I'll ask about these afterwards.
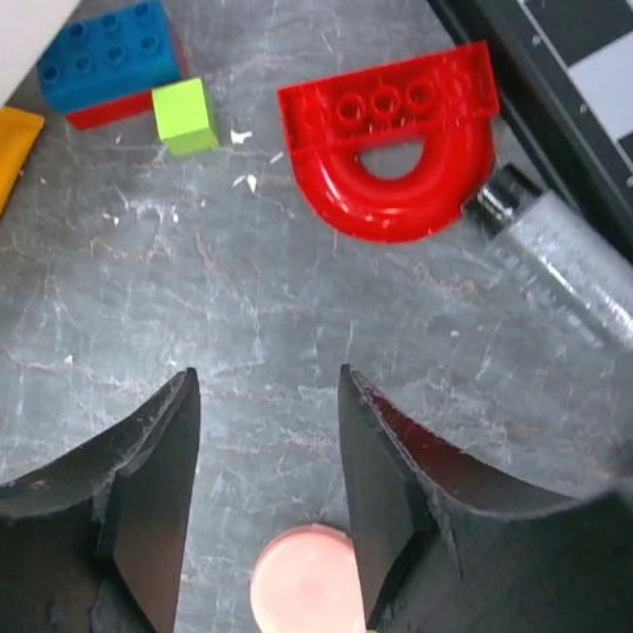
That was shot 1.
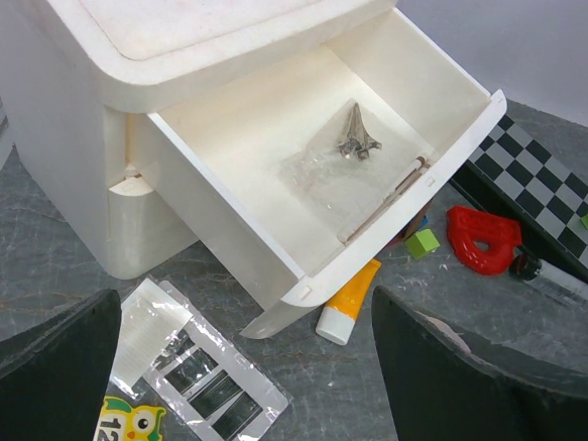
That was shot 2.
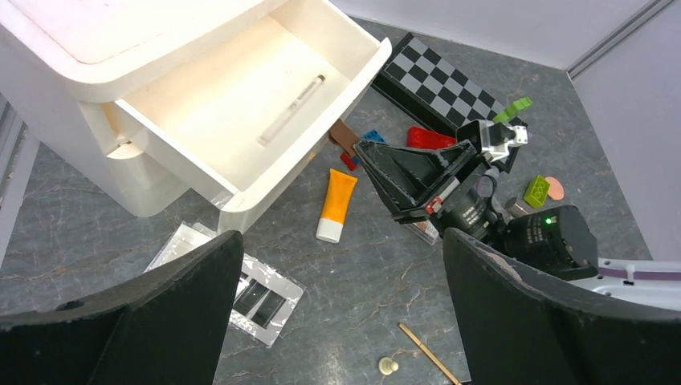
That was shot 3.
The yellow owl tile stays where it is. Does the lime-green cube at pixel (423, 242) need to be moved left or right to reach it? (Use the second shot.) left
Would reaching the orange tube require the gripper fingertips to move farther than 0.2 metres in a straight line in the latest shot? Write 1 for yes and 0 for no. 1
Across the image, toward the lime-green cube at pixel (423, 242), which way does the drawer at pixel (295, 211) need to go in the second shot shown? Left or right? right
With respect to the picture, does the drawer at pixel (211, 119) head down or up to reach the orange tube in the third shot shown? down
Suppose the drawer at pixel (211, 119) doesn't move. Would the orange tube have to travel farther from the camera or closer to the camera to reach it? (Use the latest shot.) closer
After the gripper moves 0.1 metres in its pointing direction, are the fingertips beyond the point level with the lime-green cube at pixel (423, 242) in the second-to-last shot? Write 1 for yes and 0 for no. 0
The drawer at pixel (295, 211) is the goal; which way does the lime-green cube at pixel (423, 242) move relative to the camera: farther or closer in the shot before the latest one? closer
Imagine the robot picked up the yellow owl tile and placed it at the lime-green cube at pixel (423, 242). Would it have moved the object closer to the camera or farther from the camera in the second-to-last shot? farther
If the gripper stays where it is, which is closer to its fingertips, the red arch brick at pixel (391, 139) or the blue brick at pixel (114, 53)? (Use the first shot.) the red arch brick
